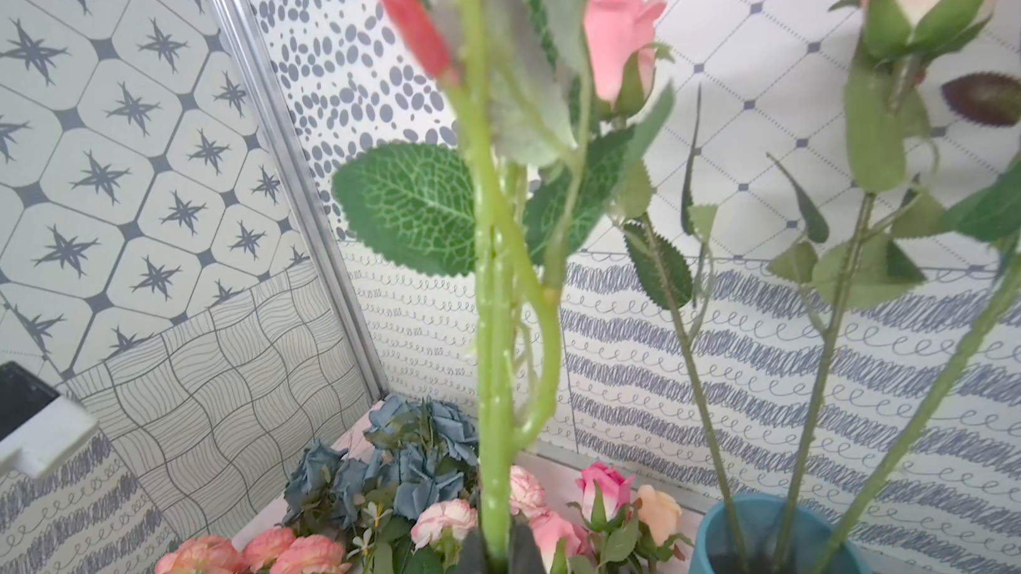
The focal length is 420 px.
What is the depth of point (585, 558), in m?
0.389
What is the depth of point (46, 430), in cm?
19.1
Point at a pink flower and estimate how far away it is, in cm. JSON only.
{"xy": [619, 17], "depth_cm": 19.8}
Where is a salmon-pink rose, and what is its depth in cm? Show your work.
Pixel: (598, 477)
Edges: (583, 491), (631, 490)
Span in pixels = sqrt((631 - 583)^2 + (491 - 490)^2) = 48 px
Physical span ≈ 4.4 cm
Distance from the camera = focal length * physical span / span in pixels = 420 * 4.4 / 48 = 38.5 cm
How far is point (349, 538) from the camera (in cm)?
48.8
